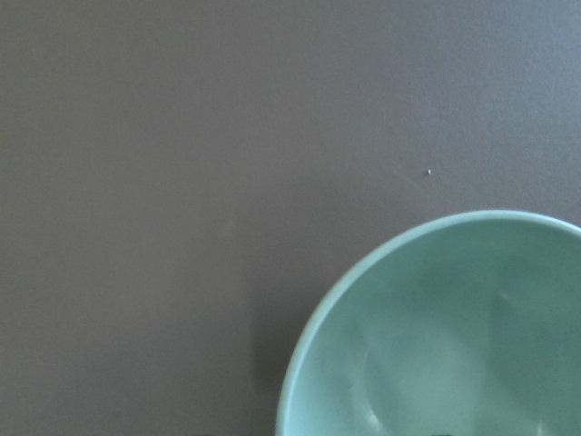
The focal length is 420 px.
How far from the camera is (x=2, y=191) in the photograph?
169 millimetres

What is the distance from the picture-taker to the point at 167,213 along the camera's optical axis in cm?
17.5

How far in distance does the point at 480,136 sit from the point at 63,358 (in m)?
0.201

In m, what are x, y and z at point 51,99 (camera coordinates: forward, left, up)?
(0.172, 0.098, 0.050)

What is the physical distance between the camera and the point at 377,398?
0.551 ft

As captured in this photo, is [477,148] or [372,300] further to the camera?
[477,148]

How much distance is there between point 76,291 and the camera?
17.0cm

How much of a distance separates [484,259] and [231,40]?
0.451 feet

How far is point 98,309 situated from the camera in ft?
0.560

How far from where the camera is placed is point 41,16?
173 mm

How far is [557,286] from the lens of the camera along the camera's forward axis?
16.2 centimetres

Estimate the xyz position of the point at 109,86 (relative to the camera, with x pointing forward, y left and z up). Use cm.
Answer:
(17.5, 7.5, 5.5)

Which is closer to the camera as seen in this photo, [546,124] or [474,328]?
[474,328]

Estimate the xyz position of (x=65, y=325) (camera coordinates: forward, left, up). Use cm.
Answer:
(16.9, 9.0, -4.2)

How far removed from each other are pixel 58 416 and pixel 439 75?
215mm

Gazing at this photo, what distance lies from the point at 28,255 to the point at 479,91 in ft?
0.674

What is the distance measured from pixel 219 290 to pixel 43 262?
7.1 cm

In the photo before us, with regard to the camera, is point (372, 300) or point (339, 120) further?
point (339, 120)

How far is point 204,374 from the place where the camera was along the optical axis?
0.570 ft

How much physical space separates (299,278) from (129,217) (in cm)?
7.5

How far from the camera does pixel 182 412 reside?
17.2 cm
